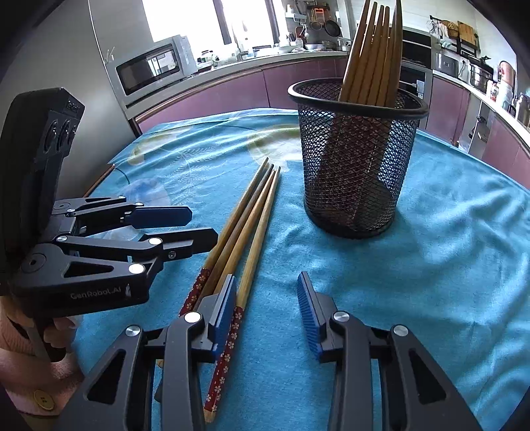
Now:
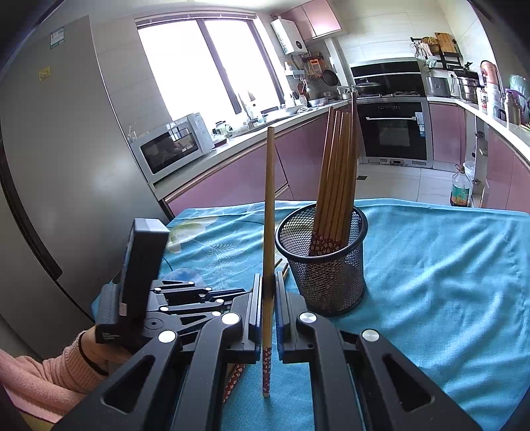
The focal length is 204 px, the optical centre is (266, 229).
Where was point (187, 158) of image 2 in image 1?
[165, 80]
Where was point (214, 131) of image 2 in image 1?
[199, 60]
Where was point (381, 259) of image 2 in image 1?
[407, 179]
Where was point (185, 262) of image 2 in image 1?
[146, 172]
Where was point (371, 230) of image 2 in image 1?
hidden
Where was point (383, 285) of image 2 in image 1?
[416, 208]
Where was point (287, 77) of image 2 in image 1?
[287, 19]
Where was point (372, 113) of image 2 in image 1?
hidden
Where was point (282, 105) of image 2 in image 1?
[275, 44]
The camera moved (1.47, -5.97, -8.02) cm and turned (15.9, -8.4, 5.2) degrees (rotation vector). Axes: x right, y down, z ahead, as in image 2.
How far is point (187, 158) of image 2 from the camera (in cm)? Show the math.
Match in image 1: (165, 80)
Lens distortion: too large to triangulate
Estimated depth ≈ 95.5 cm
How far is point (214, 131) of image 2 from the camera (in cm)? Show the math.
Match in image 1: (199, 60)
Lens distortion: too large to triangulate
Estimated depth ≈ 148.6 cm
